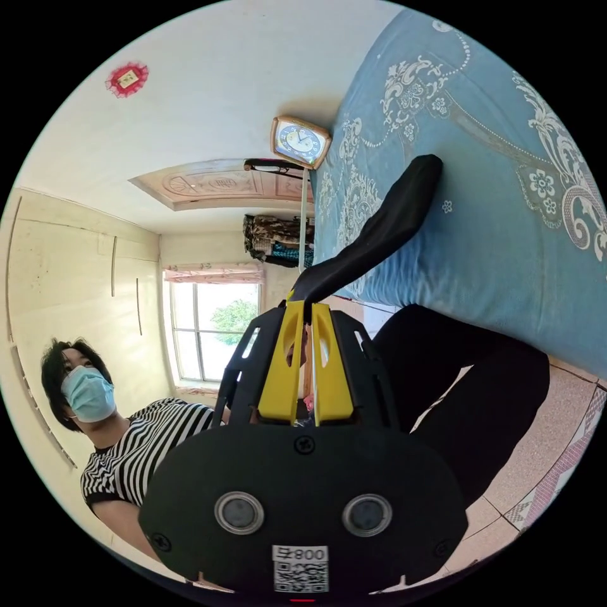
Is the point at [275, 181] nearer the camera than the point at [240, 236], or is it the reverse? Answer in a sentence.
It looks like the point at [275, 181] is nearer.
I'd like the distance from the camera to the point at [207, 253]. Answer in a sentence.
Its depth is about 312 cm.
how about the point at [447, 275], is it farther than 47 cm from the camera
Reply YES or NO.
NO.
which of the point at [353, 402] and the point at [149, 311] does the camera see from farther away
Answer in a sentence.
The point at [149, 311] sits farther back.
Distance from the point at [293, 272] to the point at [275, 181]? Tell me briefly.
Looks like 188 cm.
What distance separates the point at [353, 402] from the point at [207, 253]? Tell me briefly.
~380 cm
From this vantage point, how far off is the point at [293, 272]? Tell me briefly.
336 cm or so.
